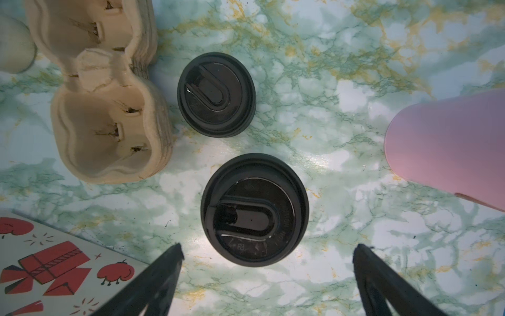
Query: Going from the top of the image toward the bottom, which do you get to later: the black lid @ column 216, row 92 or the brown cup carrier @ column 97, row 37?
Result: the black lid
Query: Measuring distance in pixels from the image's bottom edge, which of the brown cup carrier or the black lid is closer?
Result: the black lid
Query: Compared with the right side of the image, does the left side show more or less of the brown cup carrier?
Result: more
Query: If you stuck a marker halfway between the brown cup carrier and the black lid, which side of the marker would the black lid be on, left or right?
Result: right
